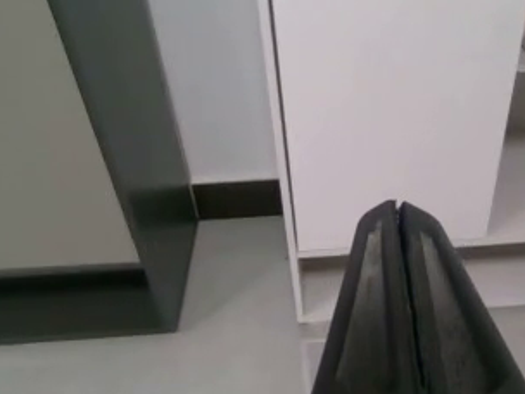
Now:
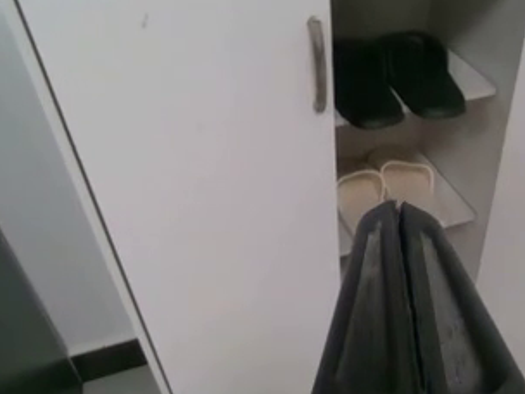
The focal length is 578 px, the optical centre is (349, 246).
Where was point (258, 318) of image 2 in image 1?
[408, 108]
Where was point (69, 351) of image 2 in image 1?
[193, 179]
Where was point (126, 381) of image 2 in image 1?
[241, 224]
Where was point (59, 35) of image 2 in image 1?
out of view
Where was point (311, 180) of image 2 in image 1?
out of view
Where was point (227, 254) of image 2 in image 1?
out of view
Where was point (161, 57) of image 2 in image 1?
out of view
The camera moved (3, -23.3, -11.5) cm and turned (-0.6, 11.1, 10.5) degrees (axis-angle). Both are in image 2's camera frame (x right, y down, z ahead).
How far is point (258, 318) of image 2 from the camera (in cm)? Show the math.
Match in image 1: (408, 108)
Lens distortion: small
Without the rotation = (408, 108) rotated by (0.6, -11.1, -10.5) degrees = (269, 103)
Parallax in y = 103 - 318 = -215 px
Pixels from centre = 103 - 246 = -143 px
Depth = (focal length · move down - pixels from centre · move ahead) / parallax = (578 · (-23.3) - (-143) · (-11.5)) / (-215) = (-13467.4 - 1644.5) / (-215) = -15111.9 / (-215) = 70.3 cm
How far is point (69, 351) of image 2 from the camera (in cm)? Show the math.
Match in image 1: (193, 179)
Lens distortion: small
Without the rotation = (193, 179) rotated by (0.6, -11.1, -10.5) degrees = (54, 210)
Parallax in y = 210 - 351 = -141 px
Pixels from centre = 210 - 246 = -36 px
Depth = (focal length · move down - pixels from centre · move ahead) / parallax = (578 · (-23.3) - (-36) · (-11.5)) / (-141) = (-13467.4 - 414) / (-141) = -13881.4 / (-141) = 98.4 cm
